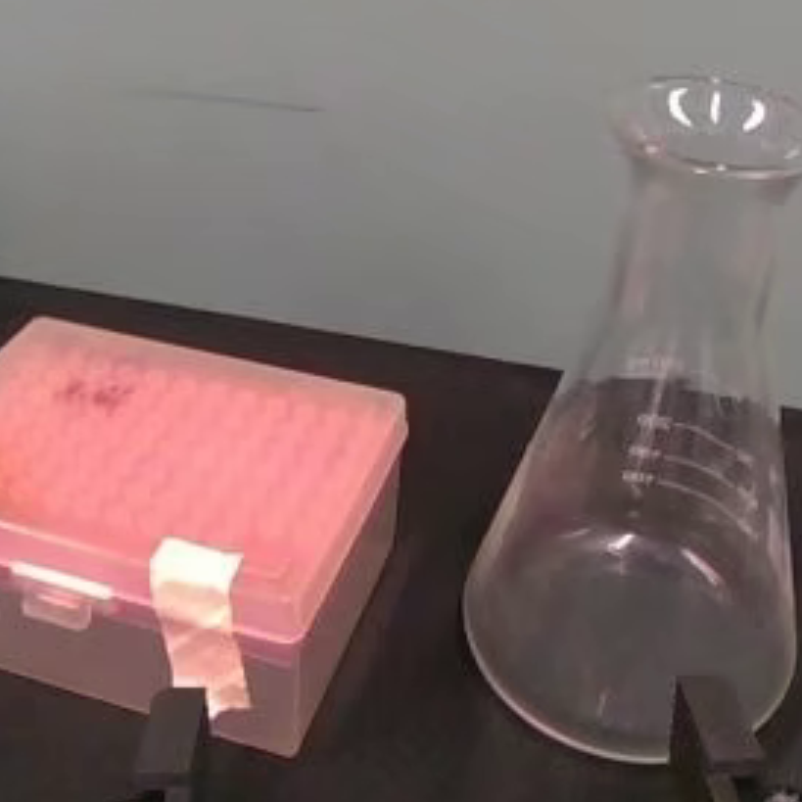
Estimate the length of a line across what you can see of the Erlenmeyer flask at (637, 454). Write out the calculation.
Real size ≈ 16.0 cm
Opposite edges: (622, 761), (657, 80)
Size in the image = √((657 − 622)² + (761 − 80)²) = 682 px
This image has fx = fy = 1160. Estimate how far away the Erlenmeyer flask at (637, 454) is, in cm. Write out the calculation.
Depth = focal length × real size / size in the image = 1160 × 16.0 / 682 = 27.2 cm
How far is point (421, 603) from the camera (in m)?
0.322
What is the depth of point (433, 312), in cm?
73.6
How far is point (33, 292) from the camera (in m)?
0.453
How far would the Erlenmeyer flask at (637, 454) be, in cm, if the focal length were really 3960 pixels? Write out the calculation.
Depth = focal length × real size / size in the image = 3960 × 16.0 / 682 = 92.9 cm
